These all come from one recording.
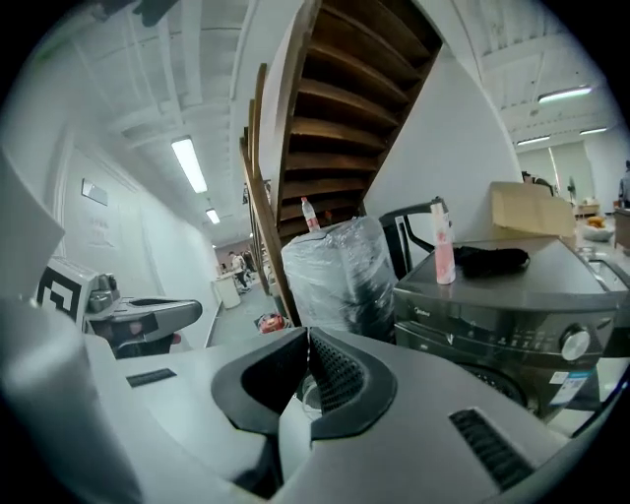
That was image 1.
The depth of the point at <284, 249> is 1033 millimetres.
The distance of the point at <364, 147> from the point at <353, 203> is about 791 millimetres.
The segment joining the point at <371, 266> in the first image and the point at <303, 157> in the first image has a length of 995 millimetres.
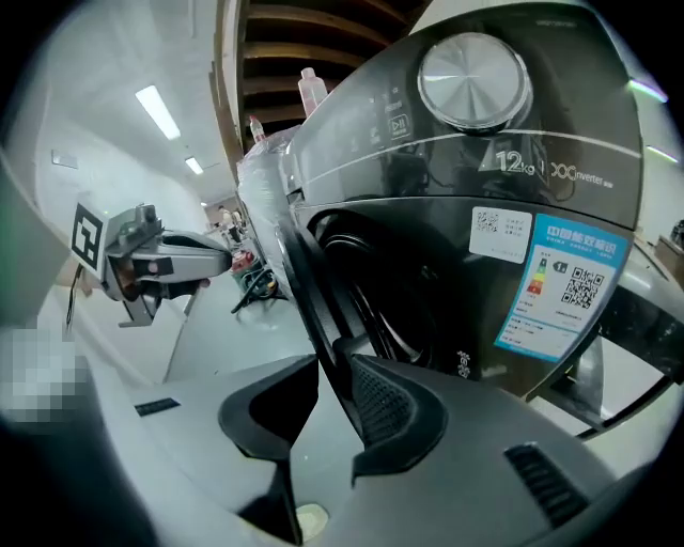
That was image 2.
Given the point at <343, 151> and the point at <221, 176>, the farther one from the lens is the point at <221, 176>.
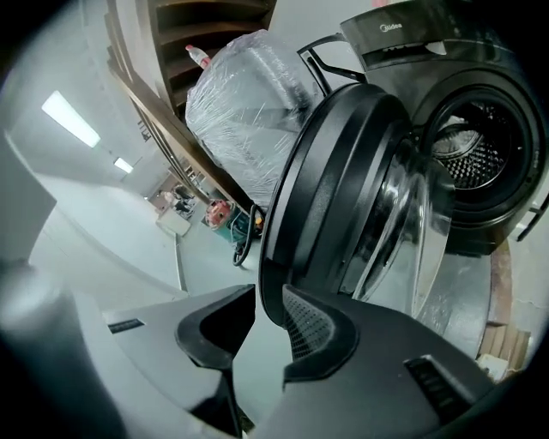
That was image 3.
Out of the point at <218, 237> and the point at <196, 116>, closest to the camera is the point at <196, 116>.
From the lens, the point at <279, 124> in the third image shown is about 433 millimetres away.
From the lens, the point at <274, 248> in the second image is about 868 millimetres away.
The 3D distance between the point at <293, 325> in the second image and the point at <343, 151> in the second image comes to 1110 millimetres.
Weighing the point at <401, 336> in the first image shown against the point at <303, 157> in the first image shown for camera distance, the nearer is the point at <401, 336> in the first image shown.
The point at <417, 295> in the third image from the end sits 345 millimetres from the camera.
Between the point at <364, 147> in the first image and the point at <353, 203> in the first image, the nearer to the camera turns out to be the point at <364, 147> in the first image.
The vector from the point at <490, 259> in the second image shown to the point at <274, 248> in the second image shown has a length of 929 millimetres.
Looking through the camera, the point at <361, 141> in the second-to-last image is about 126 millimetres away.
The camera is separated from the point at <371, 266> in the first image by 762 millimetres.
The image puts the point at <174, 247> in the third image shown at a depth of 2169 millimetres.
